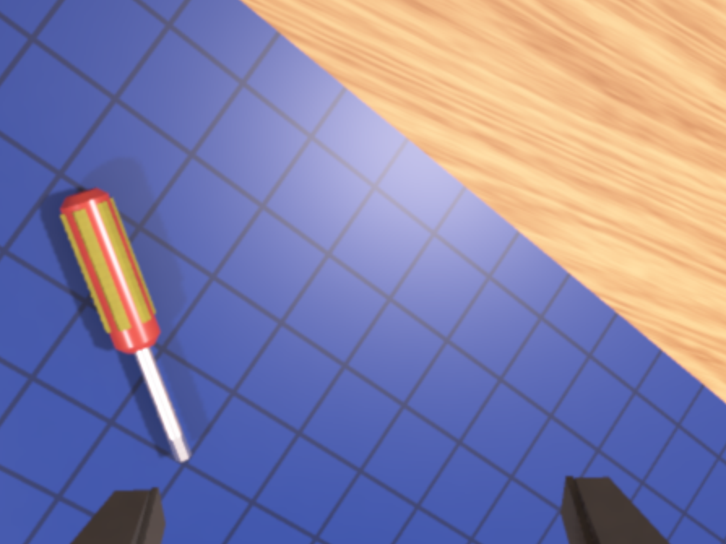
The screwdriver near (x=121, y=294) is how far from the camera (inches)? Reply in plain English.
I'd estimate 12.1 inches.

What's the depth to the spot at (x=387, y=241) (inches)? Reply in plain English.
It's about 14.2 inches away.

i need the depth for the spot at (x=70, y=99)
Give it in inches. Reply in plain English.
Maybe 12.2 inches.

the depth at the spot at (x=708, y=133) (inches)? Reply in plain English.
16.1 inches.

